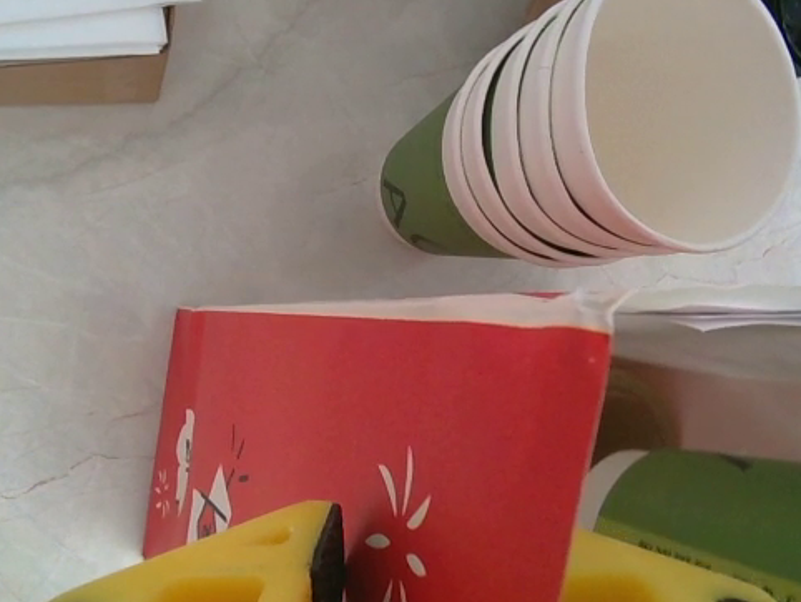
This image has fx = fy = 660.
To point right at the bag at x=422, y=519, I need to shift 0.2 cm to the right and 1.6 cm up.
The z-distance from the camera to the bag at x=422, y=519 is 7.4 cm.
